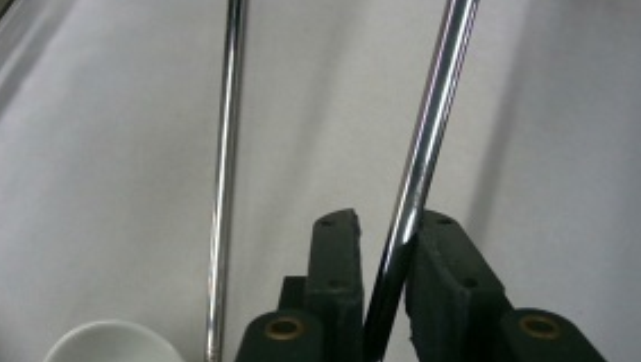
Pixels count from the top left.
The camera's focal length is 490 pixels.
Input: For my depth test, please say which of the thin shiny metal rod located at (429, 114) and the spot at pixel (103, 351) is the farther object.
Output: the spot at pixel (103, 351)
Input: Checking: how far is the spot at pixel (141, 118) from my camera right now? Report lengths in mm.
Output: approx. 185 millimetres
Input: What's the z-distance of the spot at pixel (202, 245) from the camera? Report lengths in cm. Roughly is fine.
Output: approx. 16 centimetres
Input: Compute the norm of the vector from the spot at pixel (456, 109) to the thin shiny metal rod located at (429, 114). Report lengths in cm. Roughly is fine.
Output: approx. 10 centimetres
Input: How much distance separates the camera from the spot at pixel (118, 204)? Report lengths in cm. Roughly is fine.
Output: approx. 17 centimetres
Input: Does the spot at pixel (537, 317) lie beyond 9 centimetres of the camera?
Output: no
